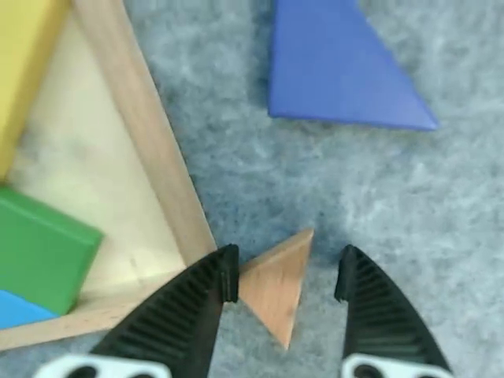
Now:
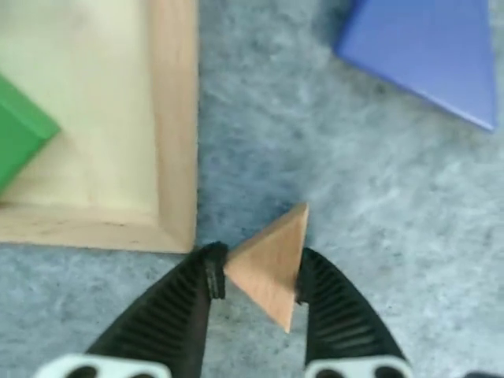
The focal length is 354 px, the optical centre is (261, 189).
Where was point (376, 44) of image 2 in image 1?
[294, 96]
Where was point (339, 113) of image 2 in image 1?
[298, 154]
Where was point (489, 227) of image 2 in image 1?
[493, 211]
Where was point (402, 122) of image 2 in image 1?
[356, 144]
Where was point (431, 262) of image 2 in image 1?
[450, 261]
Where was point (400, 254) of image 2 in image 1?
[415, 260]
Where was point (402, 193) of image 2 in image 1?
[387, 202]
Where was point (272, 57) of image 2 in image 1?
[226, 131]
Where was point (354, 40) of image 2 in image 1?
[276, 100]
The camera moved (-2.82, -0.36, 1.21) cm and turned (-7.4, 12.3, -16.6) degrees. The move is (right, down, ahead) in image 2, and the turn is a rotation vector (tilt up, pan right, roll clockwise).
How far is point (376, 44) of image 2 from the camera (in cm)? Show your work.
Same point in image 1: (294, 96)
Lens distortion: small
Corrected for the turn = (294, 96) rotated by (7.4, -12.3, 16.6) degrees = (252, 49)
Parallax in x = 252 − 376 = -124 px
Pixels from centre = 252 − 261 = -9 px
Depth = (focal length × move right − pixels from centre × move ahead) ÷ parallax = (354 × (-2.82) − (-9) × 1.21) ÷ (-124) = (-998.28 − (-10.89)) ÷ (-124) = -987.39 ÷ (-124) = 8.0 cm
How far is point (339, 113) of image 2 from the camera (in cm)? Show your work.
Same point in image 1: (298, 154)
Lens distortion: small
Corrected for the turn = (298, 154) rotated by (7.4, -12.3, 16.6) degrees = (238, 109)
Parallax in x = 238 − 339 = -101 px
Pixels from centre = 238 − 261 = -23 px
Depth = (focal length × move right − pixels from centre × move ahead) ÷ parallax = (354 × (-2.82) − (-23) × 1.21) ÷ (-101) = (-998.28 − (-27.83)) ÷ (-101) = -970.45 ÷ (-101) = 9.6 cm
